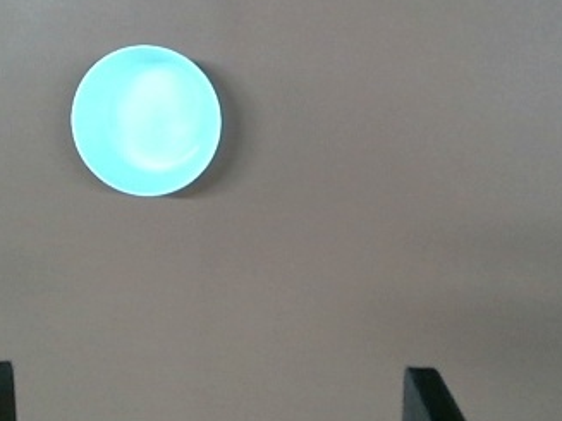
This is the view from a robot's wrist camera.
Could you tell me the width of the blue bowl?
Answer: Around 0.120 m
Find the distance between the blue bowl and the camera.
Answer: Around 0.565 m
